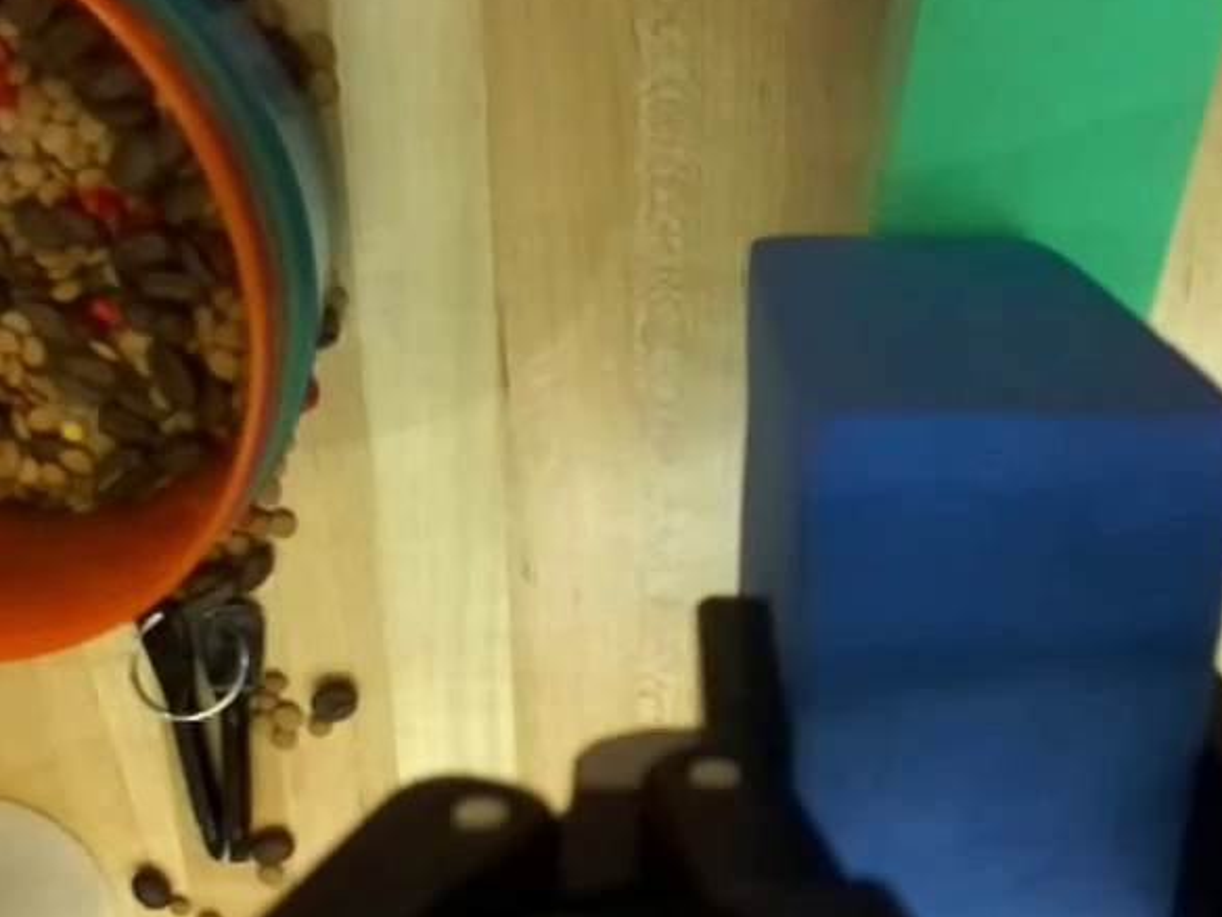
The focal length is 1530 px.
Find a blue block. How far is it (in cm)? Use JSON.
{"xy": [997, 446], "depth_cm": 12.3}
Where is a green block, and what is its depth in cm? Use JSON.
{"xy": [1061, 1], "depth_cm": 18.0}
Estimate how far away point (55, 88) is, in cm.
23.1
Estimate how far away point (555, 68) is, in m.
0.26
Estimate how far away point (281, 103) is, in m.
0.24
